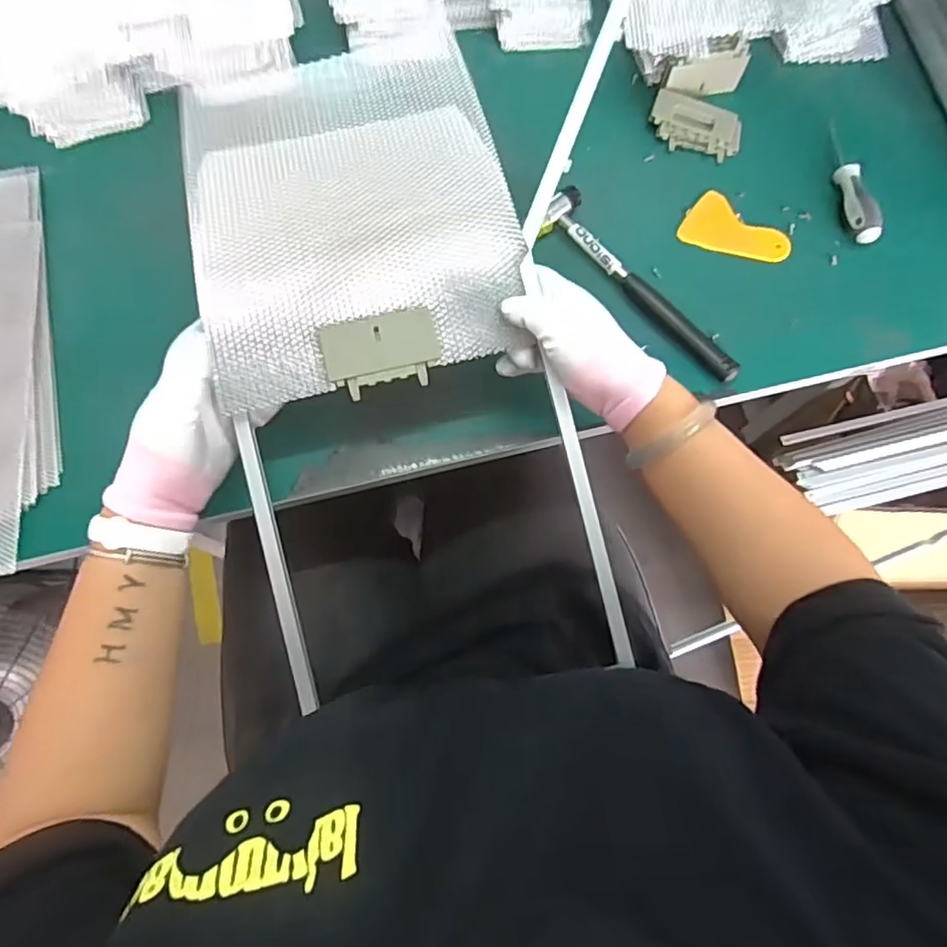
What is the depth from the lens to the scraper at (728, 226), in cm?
59.9
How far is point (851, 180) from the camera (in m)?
0.594
